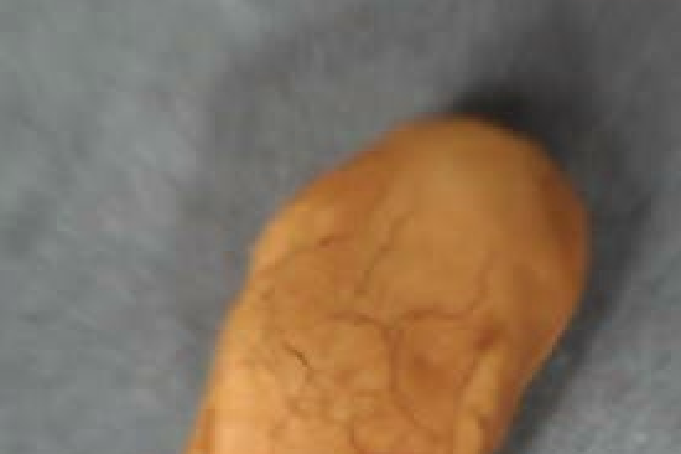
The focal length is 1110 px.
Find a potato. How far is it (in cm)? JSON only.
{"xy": [407, 301], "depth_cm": 17.1}
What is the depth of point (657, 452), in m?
0.204
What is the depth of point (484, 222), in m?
0.170
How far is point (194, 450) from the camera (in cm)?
18.7
